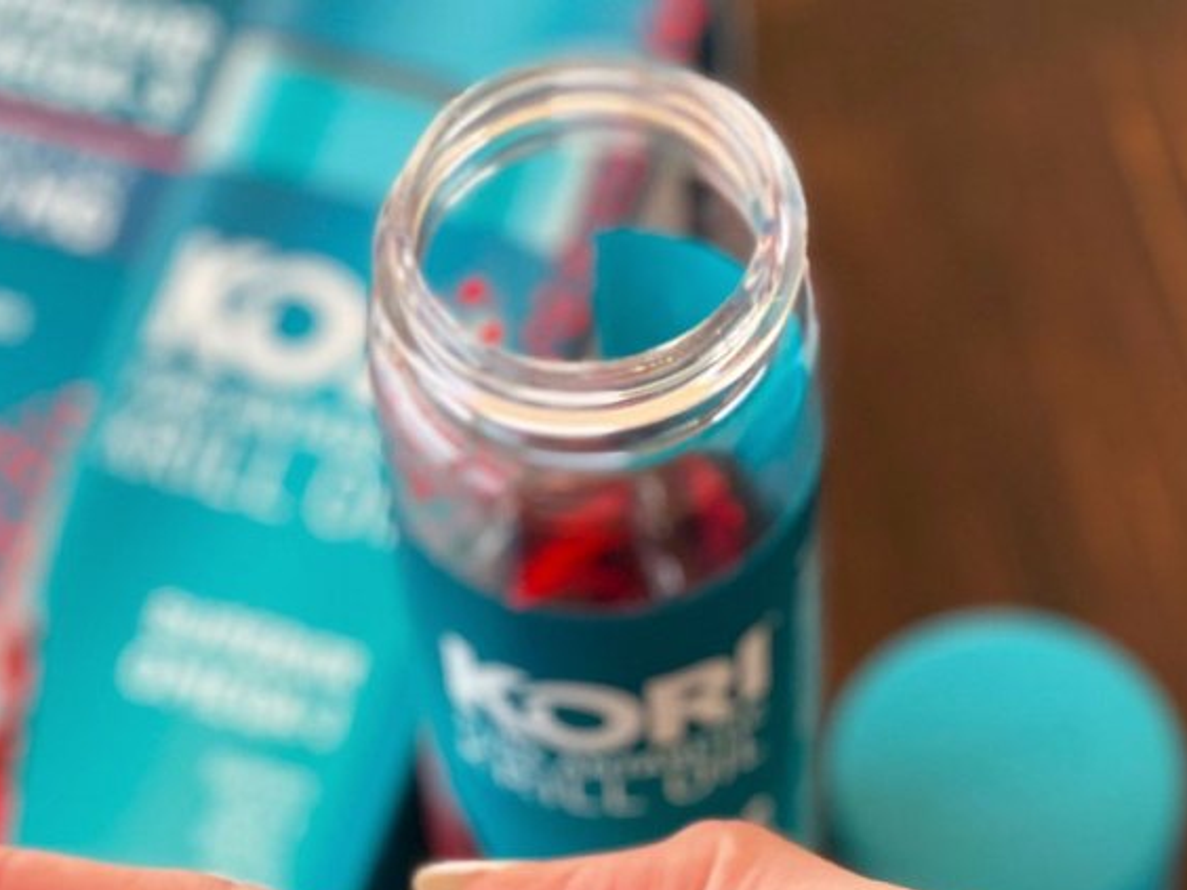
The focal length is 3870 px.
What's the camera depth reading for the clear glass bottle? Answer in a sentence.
By my estimate, the clear glass bottle is 36.7cm from the camera.
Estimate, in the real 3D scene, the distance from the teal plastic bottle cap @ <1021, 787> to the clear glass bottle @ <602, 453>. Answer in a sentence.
Between the teal plastic bottle cap @ <1021, 787> and the clear glass bottle @ <602, 453>, the distance is 9.7cm.
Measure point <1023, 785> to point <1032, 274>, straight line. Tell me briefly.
The distance from point <1023, 785> to point <1032, 274> is 7.7cm.
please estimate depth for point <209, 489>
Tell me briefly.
The depth of point <209, 489> is 44.5cm.
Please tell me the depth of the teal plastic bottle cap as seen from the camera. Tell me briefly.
The depth of the teal plastic bottle cap is 44.2cm.
